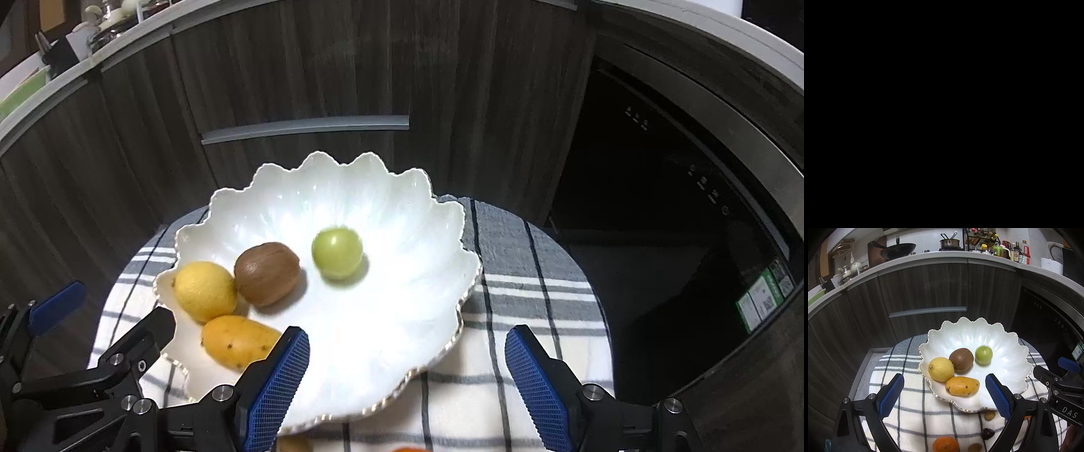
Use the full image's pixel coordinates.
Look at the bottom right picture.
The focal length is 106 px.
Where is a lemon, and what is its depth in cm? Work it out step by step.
Location: (941, 368)
Edges: (929, 375), (952, 363)
Apparent size = sqrt((952 - 929)^2 + (375 - 363)^2) = 26 px
Actual size ≈ 5.4 cm
Depth = focal length * actual size / apparent size = 106 * 5.4 / 26 = 22.0 cm
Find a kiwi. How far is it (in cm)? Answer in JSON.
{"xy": [961, 360], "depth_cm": 24.0}
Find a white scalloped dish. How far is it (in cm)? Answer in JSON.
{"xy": [1002, 340], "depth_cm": 29.9}
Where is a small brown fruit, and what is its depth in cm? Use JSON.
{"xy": [989, 415], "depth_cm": 16.8}
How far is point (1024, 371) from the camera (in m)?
0.198
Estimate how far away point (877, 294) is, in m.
0.590
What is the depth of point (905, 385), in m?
0.250
